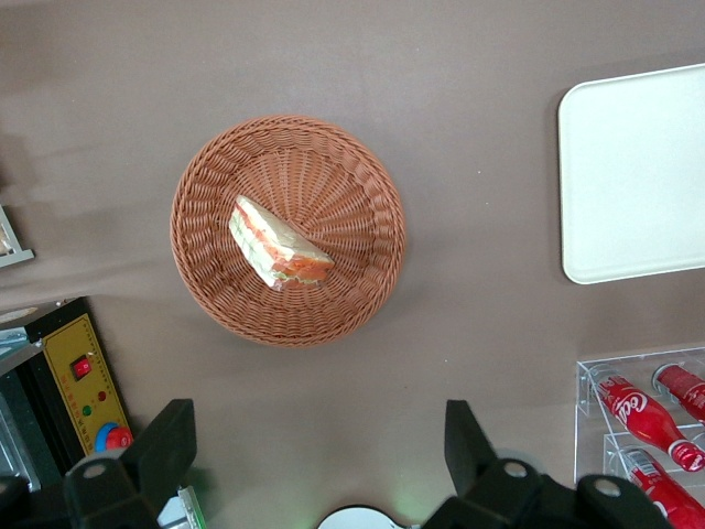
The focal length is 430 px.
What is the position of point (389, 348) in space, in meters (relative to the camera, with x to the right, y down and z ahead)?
(0.050, 0.116, 0.633)

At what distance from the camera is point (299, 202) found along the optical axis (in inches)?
22.13

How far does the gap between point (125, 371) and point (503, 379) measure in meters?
0.574

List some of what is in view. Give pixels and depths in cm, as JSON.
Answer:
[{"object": "yellow panel", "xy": [83, 376], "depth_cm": 57.2}, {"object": "sandwich", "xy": [277, 244], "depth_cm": 47.5}, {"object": "round reddish-brown basket", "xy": [347, 177], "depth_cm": 55.5}, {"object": "cream tray", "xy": [639, 177], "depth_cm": 56.7}]

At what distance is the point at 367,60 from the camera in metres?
0.532

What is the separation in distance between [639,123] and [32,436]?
33.46 inches

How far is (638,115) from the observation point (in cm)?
54.6

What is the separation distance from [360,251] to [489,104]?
0.827 ft

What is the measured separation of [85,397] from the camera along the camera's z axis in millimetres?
570

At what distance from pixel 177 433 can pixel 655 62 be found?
0.665 m

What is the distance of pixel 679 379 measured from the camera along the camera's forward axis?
0.608m

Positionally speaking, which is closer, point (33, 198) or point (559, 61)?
point (559, 61)

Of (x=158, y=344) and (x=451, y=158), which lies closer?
(x=451, y=158)

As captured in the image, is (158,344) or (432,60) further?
(158,344)

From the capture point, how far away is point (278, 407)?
658 millimetres

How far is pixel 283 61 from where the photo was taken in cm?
53.2

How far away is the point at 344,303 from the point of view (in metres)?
0.585

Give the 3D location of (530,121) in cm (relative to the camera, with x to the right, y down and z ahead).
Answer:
(22.6, -19.2, 55.0)
